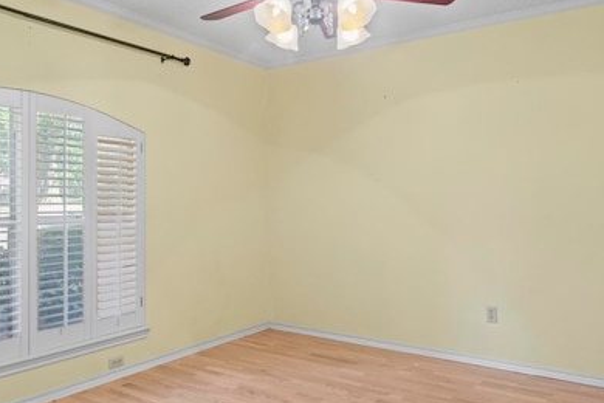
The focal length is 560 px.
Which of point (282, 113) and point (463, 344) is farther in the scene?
point (282, 113)

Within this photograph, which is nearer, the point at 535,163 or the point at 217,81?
the point at 535,163

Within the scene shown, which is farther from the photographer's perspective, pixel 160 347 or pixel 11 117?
pixel 160 347

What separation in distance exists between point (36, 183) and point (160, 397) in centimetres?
150

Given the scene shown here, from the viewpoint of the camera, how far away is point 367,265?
454 centimetres

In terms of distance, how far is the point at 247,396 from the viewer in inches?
135

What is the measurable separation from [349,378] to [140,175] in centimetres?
200

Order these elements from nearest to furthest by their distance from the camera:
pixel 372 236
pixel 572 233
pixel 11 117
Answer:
pixel 11 117
pixel 572 233
pixel 372 236

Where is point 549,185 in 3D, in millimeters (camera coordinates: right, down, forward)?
(1646, -111, 3766)

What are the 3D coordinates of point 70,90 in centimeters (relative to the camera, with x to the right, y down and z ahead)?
(-146, -70, 345)

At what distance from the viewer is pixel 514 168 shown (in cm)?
388

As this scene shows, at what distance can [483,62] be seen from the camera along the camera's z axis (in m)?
4.00

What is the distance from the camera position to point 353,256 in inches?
182

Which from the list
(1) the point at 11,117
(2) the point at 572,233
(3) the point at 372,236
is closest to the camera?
(1) the point at 11,117

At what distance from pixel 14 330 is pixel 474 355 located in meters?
3.05

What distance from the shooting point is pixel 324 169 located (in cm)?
480

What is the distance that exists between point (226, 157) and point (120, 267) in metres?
1.39

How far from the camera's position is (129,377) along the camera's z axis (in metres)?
3.74

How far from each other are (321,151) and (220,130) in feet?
2.90

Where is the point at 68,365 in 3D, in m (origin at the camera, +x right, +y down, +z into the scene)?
(-1.46, 1.02, 3.43)

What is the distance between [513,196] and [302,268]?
1.89 m

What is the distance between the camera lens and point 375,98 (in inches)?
177

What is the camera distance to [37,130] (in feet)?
10.7
